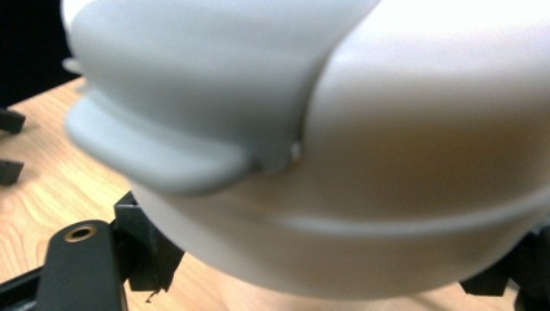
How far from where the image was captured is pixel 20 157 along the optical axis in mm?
265

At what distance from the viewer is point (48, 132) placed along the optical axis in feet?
0.958

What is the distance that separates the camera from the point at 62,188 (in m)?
0.235

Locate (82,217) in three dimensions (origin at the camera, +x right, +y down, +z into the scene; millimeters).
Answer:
(-147, 47, 214)

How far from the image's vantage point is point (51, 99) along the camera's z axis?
34.2 centimetres

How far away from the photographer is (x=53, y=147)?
0.905ft

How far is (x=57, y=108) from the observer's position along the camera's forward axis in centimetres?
32.7

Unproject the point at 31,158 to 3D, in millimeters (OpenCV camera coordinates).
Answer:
(-229, 3, 264)

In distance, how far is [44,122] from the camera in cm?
30.6

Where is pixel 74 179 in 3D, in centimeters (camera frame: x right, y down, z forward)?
(-17.4, 2.1, 24.3)

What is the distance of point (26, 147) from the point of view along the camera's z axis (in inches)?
10.90

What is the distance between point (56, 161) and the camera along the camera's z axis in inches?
10.26
